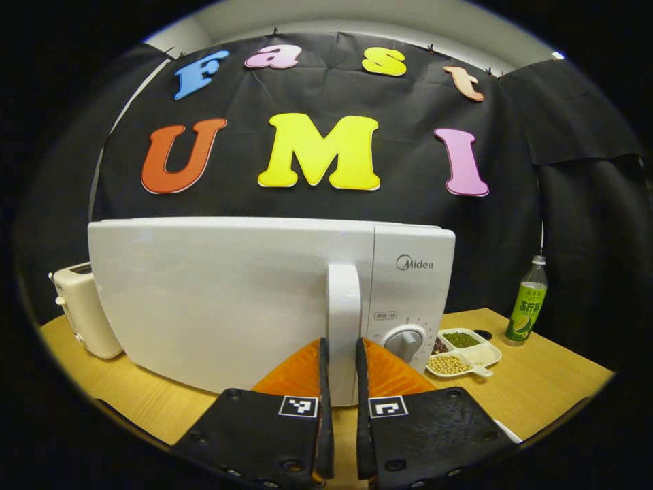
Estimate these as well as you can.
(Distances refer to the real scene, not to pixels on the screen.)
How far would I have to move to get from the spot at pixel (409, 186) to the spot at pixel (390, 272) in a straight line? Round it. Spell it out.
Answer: fifty-one centimetres
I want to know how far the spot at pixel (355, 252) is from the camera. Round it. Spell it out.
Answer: fourteen centimetres
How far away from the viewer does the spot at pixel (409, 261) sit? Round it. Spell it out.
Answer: fourteen centimetres
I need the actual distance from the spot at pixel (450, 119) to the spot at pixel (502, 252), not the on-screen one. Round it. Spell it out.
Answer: fifty-seven centimetres
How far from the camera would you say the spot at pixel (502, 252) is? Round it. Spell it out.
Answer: fifty-seven centimetres
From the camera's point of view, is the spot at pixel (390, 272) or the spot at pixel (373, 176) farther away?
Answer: the spot at pixel (373, 176)
